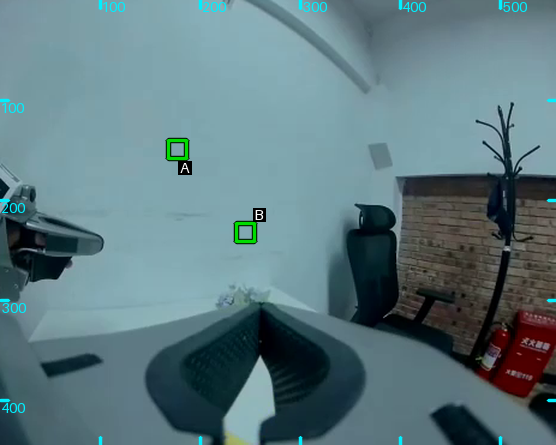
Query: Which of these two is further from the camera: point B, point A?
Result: point B
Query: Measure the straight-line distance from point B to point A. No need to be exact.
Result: 381 mm
